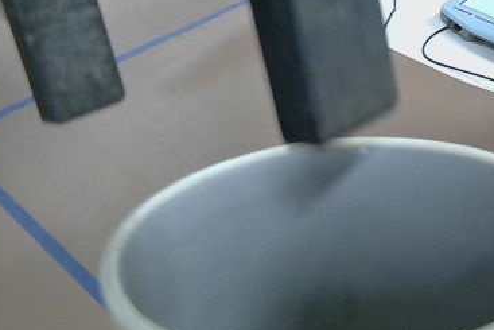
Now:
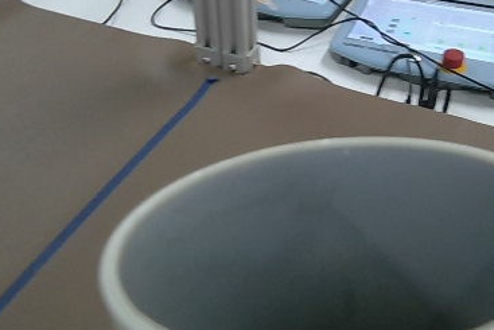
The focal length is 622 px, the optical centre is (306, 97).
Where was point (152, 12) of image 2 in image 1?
[423, 42]
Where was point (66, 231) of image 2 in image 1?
out of view
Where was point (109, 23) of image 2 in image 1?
hidden
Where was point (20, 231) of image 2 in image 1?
hidden
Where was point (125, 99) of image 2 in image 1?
hidden
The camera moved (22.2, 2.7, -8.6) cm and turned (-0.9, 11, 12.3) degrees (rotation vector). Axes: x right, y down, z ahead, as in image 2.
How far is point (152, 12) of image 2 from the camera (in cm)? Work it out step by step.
In image 1: (423, 42)
Lens distortion: small
Corrected for the turn = (423, 42) rotated by (0.9, -11, -12.3) degrees = (288, 22)
Disparity in x = 288 − 152 = 136 px
Pixels from centre = 288 − 306 = -18 px
Depth = (focal length × move right − pixels from centre × move ahead) / disparity = (622 × 22.2 − (-18) × (-8.6)) / 136 = (13808.4 − 154.8) / 136 = 13653.6 / 136 = 100.4 cm
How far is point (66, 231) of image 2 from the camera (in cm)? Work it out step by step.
In image 1: out of view, so can't triangulate
Depth ≈ 50.9 cm
